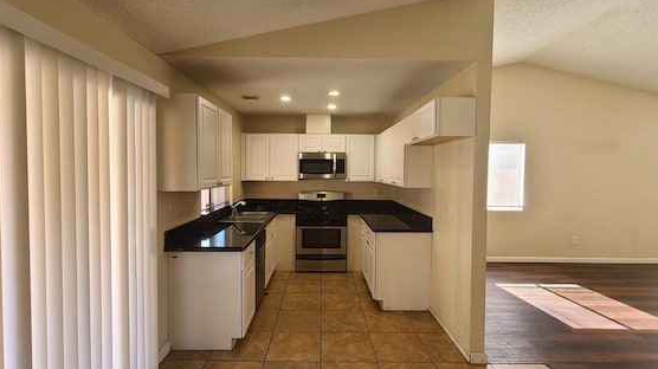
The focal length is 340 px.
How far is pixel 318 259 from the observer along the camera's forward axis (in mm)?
4981

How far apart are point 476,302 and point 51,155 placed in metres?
2.94

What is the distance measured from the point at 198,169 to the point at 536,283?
455 centimetres

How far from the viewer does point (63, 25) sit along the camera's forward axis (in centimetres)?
170

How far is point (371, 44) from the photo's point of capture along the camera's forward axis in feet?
8.81

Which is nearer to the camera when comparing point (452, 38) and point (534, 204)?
point (452, 38)

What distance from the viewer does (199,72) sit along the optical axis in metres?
3.05

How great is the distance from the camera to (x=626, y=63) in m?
4.59

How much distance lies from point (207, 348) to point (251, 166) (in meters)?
2.96

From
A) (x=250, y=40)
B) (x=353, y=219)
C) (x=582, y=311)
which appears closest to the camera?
(x=250, y=40)

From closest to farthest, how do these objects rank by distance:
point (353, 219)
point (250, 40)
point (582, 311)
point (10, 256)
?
point (10, 256) → point (250, 40) → point (582, 311) → point (353, 219)

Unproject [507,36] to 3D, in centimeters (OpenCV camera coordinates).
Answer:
(206, -172, 392)

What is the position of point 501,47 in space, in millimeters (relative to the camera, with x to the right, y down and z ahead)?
(2243, -1782, 4405)

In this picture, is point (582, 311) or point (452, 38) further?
point (582, 311)

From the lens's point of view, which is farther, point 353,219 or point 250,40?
point 353,219

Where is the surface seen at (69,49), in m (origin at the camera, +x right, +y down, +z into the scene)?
(-1.24, -0.65, 1.60)

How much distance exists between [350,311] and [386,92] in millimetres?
2444

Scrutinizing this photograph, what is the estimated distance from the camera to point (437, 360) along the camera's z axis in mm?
2684

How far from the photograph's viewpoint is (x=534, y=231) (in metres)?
5.53

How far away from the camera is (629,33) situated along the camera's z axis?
380cm

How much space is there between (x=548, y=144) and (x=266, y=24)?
4998 millimetres

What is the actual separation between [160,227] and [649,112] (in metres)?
7.27

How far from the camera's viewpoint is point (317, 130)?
524cm
